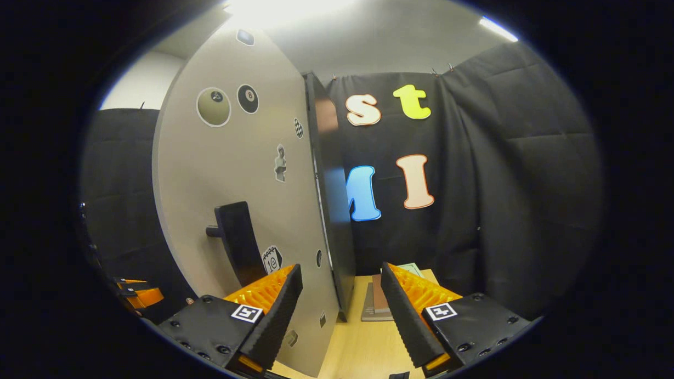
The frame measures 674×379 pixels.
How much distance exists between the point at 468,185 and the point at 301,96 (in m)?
0.855

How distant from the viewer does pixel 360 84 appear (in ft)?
2.868

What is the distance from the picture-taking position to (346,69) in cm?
91.6

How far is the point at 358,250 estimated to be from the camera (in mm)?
873

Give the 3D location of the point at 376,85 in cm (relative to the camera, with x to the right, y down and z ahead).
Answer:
(23.7, -72.8, 87.5)

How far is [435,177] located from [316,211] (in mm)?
717

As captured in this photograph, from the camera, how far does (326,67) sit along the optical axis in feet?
3.066

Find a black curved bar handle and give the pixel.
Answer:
(236, 242)

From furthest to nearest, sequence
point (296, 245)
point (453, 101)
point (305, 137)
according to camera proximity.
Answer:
point (453, 101) → point (305, 137) → point (296, 245)

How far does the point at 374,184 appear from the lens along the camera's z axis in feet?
2.845

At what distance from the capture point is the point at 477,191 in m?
0.651

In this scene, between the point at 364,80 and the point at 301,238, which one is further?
the point at 364,80

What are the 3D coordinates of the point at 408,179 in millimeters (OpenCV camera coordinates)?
(368, -59, 839)

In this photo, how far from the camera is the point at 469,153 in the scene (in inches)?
27.32

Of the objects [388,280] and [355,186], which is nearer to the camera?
[388,280]

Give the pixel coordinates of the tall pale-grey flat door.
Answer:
(234, 174)

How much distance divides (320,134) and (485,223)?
0.818 m

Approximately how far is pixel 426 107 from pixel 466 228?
80.0cm

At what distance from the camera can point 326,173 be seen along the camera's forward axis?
1.323 feet
